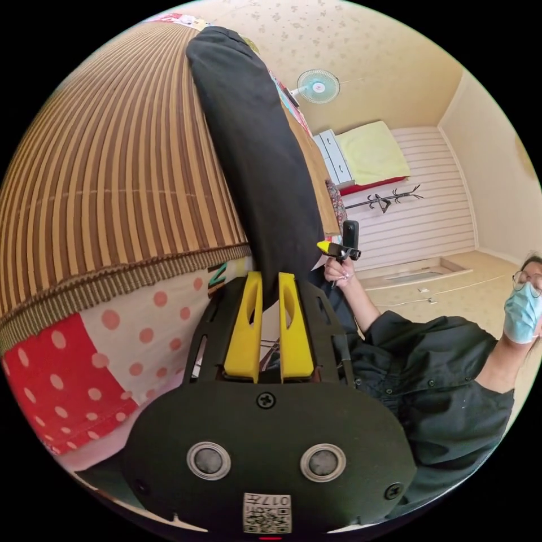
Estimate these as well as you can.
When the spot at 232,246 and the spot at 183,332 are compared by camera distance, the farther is the spot at 232,246.
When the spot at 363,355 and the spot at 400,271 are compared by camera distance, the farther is the spot at 400,271.
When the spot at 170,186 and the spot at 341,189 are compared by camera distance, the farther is the spot at 341,189.
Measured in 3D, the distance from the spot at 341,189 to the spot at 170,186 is 116 inches.
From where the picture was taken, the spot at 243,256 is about 6 inches away.
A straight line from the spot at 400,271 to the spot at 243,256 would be 133 inches long.
